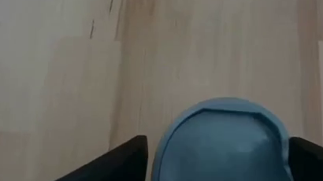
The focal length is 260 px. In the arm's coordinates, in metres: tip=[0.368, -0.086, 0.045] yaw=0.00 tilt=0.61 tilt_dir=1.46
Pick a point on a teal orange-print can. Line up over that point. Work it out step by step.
Teal orange-print can: at (222, 171)
Spot straight below the gripper: (223, 151)
Gap right in the image ≈ 0.000 m
Gap up in the image ≈ -0.008 m
Image right, in the arm's axes = (cos(yaw), sin(yaw)) = (cos(0.00), sin(0.00)) = (1.000, 0.000)
Image up, in the arm's axes = (-sin(yaw), cos(yaw)) = (0.000, 1.000)
Move = gap right * image right + gap up * image up = 0.000 * (1.000, 0.000) + (-0.008) * (0.000, 1.000) = (0.000, -0.008) m
Goal = tip + move = (0.368, -0.086) + (0.000, -0.008) = (0.368, -0.094) m
Length of the move = sqrt(0.000^2 + (-0.008)^2) = 0.008 m
Lined up already (within 0.02 m)? 0.008 < 0.02, so yes
